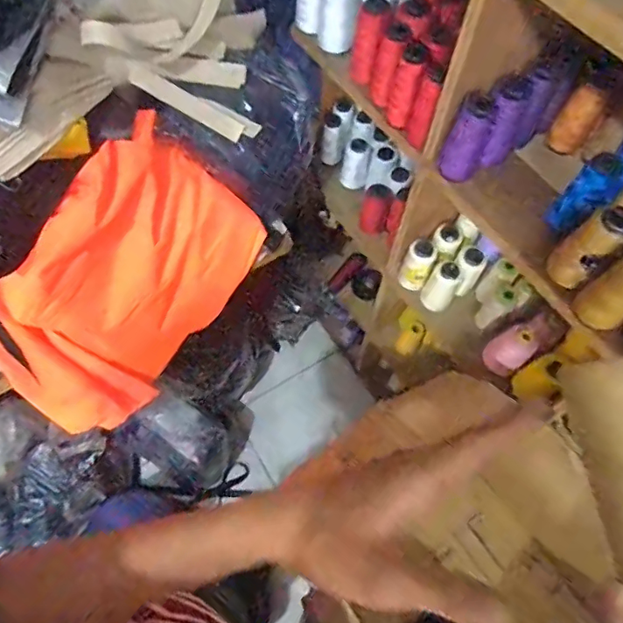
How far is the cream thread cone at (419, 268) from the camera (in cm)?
92.8
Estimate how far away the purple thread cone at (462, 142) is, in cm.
63.1
